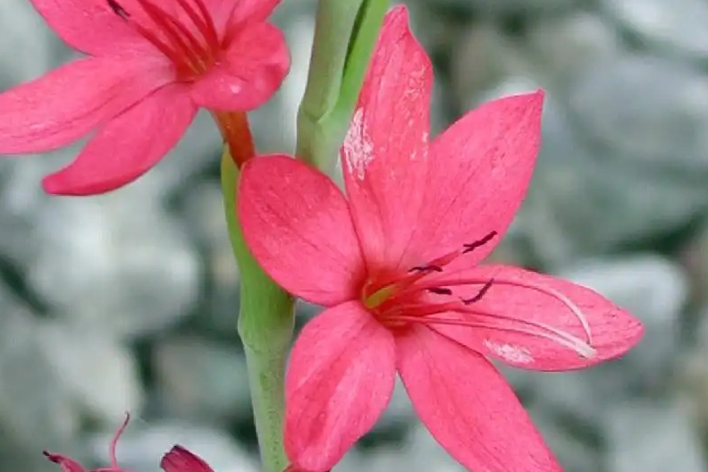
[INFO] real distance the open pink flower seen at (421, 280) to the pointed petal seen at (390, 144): 14 mm
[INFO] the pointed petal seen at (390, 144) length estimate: 27 mm
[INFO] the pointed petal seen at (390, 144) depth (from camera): 197 mm
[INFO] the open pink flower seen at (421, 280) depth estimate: 194 mm
